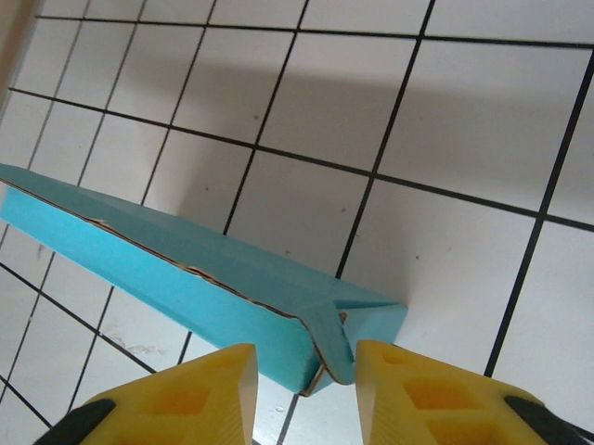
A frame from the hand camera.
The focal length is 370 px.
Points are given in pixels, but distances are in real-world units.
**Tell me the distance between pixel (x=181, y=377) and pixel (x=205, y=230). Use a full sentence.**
In the real scene, pixel (x=181, y=377) and pixel (x=205, y=230) are separated by 20.9 cm, point to point.

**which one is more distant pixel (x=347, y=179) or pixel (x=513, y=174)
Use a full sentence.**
Between pixel (x=347, y=179) and pixel (x=513, y=174), the greater distance from the camera belongs to pixel (x=347, y=179).

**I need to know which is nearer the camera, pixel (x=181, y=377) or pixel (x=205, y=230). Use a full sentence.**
Between pixel (x=181, y=377) and pixel (x=205, y=230), the one closer to the camera is pixel (x=181, y=377).

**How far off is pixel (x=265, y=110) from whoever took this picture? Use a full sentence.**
Relative to the camera, pixel (x=265, y=110) sits at a depth of 29.3 cm.

